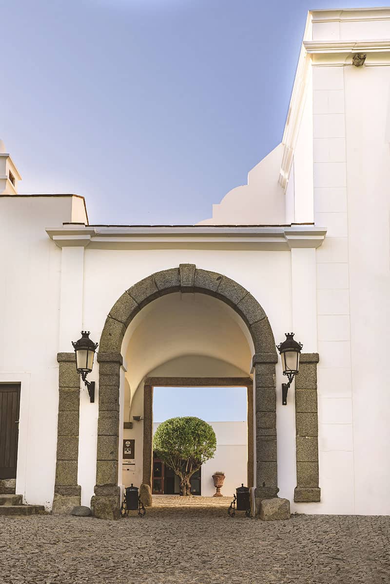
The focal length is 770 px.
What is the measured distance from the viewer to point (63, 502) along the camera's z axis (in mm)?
9359

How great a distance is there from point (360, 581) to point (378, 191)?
5.81 meters

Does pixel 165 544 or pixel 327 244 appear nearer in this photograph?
pixel 165 544

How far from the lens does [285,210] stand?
15344 millimetres

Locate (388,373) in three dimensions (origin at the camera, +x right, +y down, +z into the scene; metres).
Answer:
(2.46, 1.03, 9.74)

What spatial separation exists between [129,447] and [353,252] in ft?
20.9

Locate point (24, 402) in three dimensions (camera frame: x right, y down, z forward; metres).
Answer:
(-2.17, 1.42, 9.81)

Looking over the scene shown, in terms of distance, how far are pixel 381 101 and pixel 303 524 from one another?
5.76 m

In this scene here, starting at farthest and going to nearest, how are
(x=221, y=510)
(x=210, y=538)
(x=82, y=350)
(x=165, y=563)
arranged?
(x=221, y=510), (x=82, y=350), (x=210, y=538), (x=165, y=563)

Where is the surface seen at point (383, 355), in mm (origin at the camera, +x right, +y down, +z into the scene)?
(2403, 805, 9805)

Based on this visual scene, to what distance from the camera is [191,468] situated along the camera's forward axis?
19891 mm

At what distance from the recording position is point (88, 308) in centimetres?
1007

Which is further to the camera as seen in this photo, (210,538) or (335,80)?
(335,80)

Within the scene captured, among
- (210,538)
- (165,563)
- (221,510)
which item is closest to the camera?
(165,563)

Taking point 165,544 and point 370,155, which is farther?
point 370,155

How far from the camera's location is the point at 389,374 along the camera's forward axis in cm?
974

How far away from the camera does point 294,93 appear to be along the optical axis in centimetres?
1235

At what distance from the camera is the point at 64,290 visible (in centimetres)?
1010

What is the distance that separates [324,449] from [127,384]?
223 inches

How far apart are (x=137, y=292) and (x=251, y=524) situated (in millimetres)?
3281

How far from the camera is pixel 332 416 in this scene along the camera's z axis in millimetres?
9602

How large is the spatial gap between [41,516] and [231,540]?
8.57 ft

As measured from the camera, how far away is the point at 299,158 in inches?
504
